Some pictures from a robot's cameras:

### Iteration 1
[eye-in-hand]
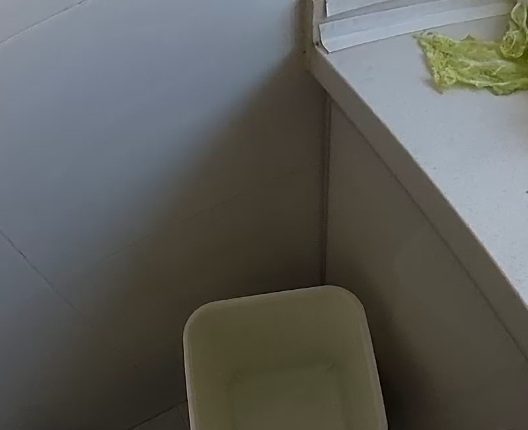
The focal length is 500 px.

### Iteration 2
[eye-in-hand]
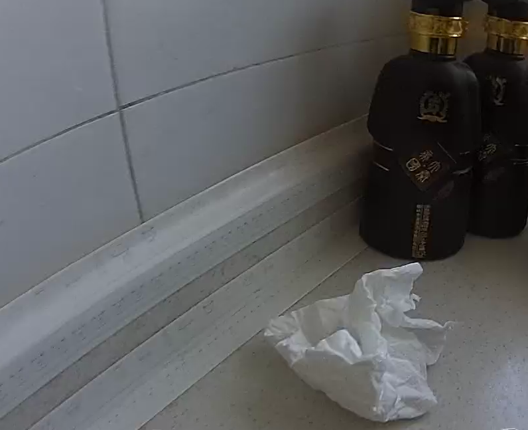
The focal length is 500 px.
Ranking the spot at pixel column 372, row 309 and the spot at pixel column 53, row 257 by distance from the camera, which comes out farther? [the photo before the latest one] The spot at pixel column 372, row 309
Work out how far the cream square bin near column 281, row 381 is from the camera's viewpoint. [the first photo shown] 71.8 centimetres
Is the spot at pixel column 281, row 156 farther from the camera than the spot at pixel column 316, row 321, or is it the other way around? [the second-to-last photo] The spot at pixel column 316, row 321
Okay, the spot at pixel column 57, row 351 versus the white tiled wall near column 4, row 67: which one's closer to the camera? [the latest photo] The white tiled wall near column 4, row 67
